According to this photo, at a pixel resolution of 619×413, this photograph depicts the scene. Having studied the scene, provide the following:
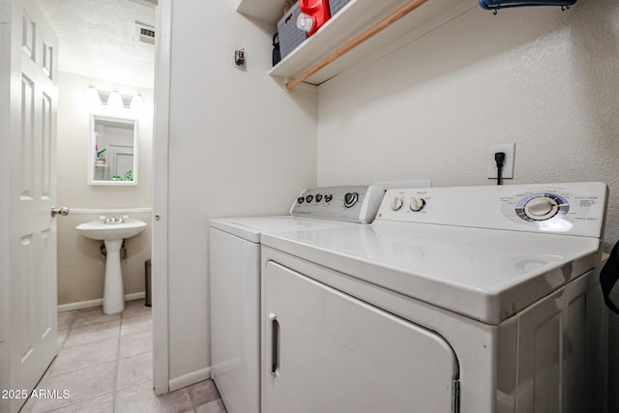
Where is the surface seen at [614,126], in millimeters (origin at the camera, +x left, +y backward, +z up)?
(-865, -759, 228)

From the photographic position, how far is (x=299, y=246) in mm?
698

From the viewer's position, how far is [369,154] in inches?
59.4

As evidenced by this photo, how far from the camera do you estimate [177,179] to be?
1424mm

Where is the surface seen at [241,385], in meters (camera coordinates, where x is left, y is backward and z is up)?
(0.27, -1.05, -0.70)

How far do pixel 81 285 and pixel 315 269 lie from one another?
2851 millimetres

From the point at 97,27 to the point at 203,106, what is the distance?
1241 mm

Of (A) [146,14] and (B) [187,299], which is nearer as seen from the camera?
(B) [187,299]

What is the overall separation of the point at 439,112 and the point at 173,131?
131 cm

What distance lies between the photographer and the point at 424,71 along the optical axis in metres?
1.23

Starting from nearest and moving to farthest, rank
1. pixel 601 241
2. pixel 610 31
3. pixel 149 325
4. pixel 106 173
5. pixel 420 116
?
1. pixel 601 241
2. pixel 610 31
3. pixel 420 116
4. pixel 149 325
5. pixel 106 173

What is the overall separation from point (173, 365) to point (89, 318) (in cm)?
141

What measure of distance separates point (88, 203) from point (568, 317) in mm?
3282

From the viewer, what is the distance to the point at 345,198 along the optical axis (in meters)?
1.34

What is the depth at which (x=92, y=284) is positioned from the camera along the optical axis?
8.23 feet

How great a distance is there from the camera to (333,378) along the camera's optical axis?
59 cm

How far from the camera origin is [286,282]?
2.50 feet

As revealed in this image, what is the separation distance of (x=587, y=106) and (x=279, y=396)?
127 centimetres

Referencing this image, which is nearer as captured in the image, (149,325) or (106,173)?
(149,325)

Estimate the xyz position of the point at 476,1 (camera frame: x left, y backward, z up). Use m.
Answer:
(-0.64, -1.03, 0.79)

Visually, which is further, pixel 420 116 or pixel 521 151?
pixel 420 116

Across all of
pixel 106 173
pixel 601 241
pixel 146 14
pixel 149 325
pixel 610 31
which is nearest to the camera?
pixel 601 241

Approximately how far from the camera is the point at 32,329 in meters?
1.41
